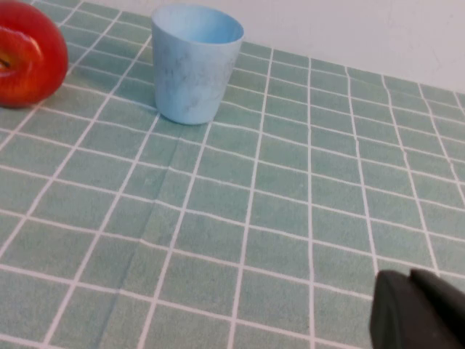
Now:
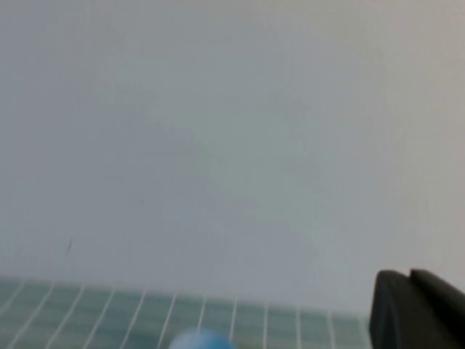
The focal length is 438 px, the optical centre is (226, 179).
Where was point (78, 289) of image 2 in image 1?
out of view
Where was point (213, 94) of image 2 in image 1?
out of view
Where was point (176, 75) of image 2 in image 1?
out of view
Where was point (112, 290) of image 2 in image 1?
out of view
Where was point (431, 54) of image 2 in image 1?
out of view
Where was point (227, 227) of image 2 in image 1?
out of view
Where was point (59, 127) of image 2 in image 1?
out of view
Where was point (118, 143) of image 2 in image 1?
out of view
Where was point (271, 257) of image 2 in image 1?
out of view
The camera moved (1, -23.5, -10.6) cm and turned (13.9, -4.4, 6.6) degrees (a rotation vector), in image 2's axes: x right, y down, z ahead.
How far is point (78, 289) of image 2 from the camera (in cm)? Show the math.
Same point in image 1: out of view, so can't triangulate
Depth by eye: about 65.7 cm
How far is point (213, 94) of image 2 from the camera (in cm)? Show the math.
Same point in image 1: out of view, so can't triangulate
Depth by eye: about 53.5 cm
